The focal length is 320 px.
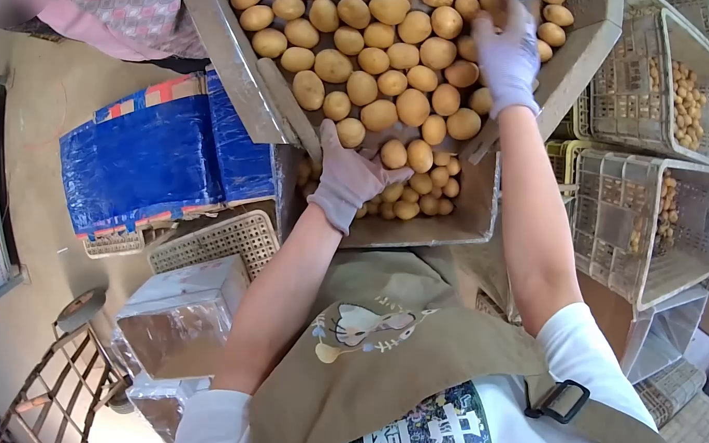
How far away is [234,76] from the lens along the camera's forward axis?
12.64 inches

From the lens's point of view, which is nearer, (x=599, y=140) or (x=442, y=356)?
(x=442, y=356)

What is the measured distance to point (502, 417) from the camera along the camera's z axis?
0.571 ft

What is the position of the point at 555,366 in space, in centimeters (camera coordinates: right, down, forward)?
(16.4, 12.1, 20.8)

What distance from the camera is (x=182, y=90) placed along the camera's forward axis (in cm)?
79.1

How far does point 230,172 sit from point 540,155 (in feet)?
2.53

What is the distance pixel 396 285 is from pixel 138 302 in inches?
31.33

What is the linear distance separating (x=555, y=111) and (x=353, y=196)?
293mm

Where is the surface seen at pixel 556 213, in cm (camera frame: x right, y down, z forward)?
(20.5, -1.0, 28.2)

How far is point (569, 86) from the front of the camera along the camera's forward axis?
330mm

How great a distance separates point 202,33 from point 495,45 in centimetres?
32.7

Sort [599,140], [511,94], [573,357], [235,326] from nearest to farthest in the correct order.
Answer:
[573,357] → [511,94] → [235,326] → [599,140]

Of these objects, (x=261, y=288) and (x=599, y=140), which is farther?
(x=599, y=140)

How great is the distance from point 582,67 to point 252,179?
78.2cm

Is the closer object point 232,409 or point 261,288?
point 232,409

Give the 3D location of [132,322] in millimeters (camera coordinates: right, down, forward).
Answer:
(-733, 311, 821)

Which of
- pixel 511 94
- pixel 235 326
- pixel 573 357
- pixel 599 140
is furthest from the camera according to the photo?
pixel 599 140

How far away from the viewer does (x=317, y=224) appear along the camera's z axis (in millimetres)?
378

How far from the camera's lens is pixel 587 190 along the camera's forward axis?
0.69 meters

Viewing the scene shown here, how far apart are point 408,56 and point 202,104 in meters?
0.67

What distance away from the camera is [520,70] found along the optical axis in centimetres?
28.3

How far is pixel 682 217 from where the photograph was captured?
2.353ft

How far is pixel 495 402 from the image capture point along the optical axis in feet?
0.61
